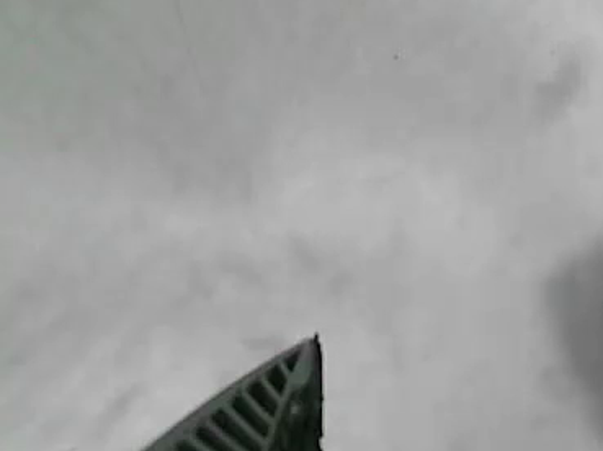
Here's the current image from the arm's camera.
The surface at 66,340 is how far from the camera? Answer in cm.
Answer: 15.3
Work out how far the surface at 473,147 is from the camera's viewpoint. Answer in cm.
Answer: 15.6
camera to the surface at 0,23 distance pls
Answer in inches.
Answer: 5.8
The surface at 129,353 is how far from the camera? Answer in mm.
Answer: 155
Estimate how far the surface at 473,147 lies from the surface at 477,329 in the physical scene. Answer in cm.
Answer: 4.0
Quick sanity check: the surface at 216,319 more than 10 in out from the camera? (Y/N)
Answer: N
